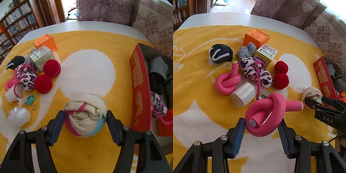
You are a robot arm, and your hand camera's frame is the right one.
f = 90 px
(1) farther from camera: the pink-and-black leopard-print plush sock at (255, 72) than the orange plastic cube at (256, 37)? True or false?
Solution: False.
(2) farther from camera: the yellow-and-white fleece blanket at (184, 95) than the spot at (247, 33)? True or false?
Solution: False.
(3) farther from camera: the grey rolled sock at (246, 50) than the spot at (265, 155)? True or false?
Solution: True.
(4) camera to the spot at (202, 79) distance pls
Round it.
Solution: I'd say 0.19 meters.
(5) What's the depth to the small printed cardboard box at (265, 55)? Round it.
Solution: Looks like 0.22 meters.
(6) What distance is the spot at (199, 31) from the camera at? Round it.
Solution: Depth: 0.25 meters.
